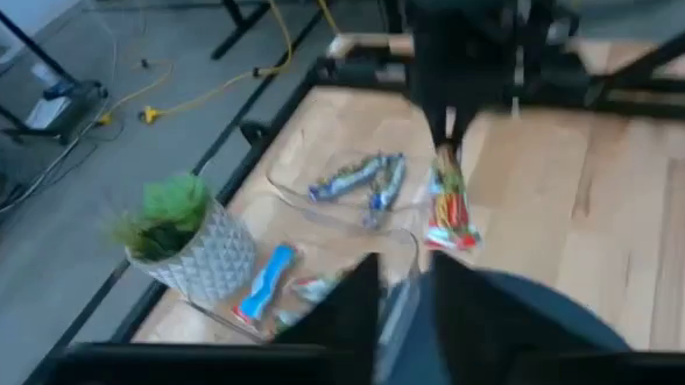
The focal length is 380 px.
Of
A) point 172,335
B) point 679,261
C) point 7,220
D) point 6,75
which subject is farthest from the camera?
point 6,75

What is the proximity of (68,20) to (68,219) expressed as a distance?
127.47 inches

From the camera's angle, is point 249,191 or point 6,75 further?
point 6,75

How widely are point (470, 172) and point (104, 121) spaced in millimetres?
3083

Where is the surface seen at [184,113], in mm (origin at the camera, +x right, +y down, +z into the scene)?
(-1079, -540, 2631)

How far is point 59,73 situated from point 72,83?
10.9 centimetres

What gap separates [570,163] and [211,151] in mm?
2052

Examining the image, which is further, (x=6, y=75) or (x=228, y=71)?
(x=6, y=75)

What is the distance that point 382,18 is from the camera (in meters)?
2.579

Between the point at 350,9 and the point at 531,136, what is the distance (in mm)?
2556

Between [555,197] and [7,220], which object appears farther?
[7,220]

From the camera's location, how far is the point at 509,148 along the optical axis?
1.873ft

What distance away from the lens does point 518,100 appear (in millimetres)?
610

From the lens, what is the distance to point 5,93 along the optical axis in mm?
3401

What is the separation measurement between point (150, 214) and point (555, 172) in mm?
544

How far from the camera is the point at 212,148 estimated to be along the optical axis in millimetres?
2271

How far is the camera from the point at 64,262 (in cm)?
208.7

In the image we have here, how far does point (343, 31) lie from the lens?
261.8 centimetres

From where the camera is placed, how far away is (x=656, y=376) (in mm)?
32

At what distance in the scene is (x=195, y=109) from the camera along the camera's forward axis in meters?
2.611

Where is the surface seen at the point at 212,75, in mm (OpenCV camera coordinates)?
(-955, -865, 2831)

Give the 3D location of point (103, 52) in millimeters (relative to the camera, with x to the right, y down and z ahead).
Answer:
(-2281, -1331, 3691)

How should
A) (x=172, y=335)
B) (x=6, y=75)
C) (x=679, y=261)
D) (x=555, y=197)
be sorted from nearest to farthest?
(x=679, y=261), (x=555, y=197), (x=172, y=335), (x=6, y=75)
